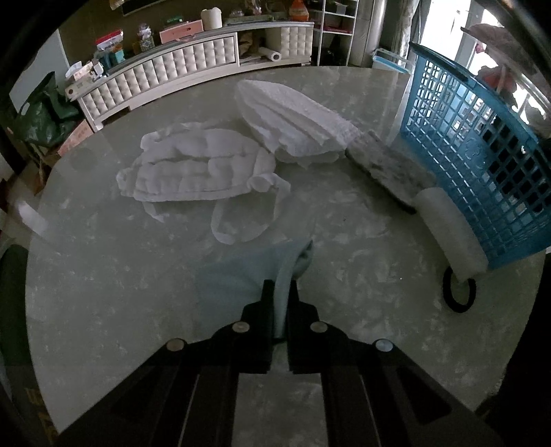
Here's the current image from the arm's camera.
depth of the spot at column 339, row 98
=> 10.2in
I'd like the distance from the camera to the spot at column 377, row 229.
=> 6.2in
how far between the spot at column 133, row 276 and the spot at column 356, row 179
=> 8.3in
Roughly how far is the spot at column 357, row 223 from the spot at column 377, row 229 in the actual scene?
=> 0.7in
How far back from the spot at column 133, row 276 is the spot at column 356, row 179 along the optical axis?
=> 1.8in
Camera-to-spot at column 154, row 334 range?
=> 4.6in
